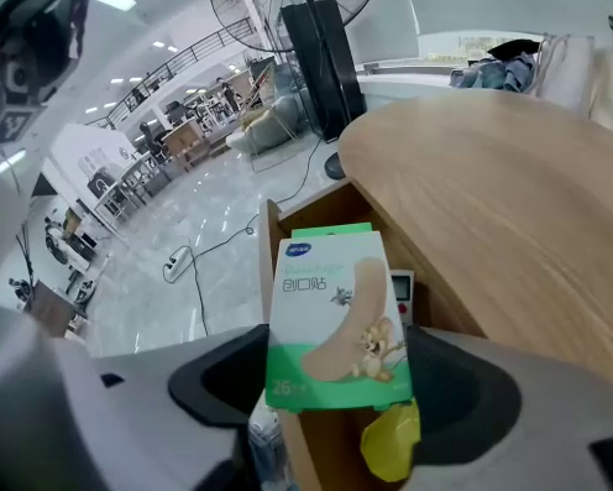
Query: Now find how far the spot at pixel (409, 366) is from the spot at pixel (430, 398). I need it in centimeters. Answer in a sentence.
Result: The vector from the spot at pixel (430, 398) to the spot at pixel (409, 366) has a length of 1.7 cm.
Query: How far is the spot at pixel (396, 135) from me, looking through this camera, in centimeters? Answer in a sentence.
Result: Looking through the camera, the spot at pixel (396, 135) is about 18.8 cm away.
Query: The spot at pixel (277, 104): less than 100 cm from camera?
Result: Nope
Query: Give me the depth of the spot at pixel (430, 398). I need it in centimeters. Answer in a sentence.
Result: Measured from the camera, the spot at pixel (430, 398) is 5.3 cm away.
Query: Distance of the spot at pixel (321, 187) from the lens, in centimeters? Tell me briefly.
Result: The depth of the spot at pixel (321, 187) is 103.7 cm.
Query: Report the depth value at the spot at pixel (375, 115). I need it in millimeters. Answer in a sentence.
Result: Relative to the camera, the spot at pixel (375, 115) sits at a depth of 257 mm.
